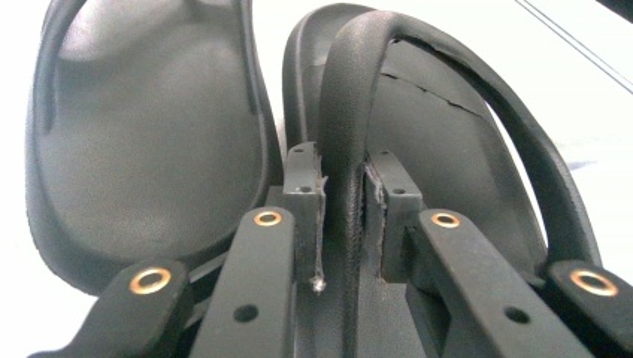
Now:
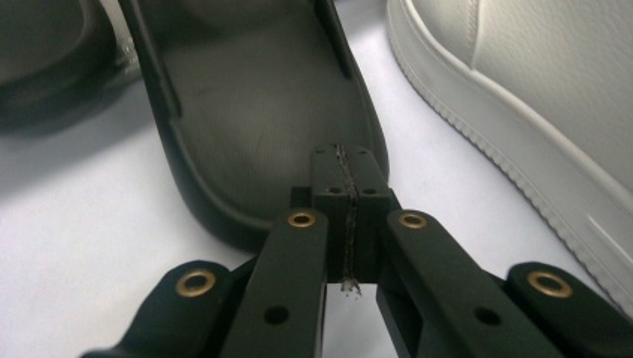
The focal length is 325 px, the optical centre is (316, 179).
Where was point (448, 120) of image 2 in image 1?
out of view
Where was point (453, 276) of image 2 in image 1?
on the gripper
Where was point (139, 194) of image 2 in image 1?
out of view
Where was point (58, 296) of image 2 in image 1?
out of view
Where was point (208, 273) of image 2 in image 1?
on the gripper
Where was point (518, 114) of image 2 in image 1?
out of view
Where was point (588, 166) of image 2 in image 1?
out of view
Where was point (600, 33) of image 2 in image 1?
out of view
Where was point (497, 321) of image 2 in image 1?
on the gripper
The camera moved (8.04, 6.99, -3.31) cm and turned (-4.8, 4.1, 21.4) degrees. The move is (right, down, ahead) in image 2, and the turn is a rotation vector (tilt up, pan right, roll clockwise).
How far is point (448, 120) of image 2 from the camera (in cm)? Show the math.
Same point in image 1: out of view, so can't triangulate
Depth ≈ 16.9 cm
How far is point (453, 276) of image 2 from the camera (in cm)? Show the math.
Same point in image 1: it moves with the camera, so can't triangulate
Depth ≈ 5.8 cm
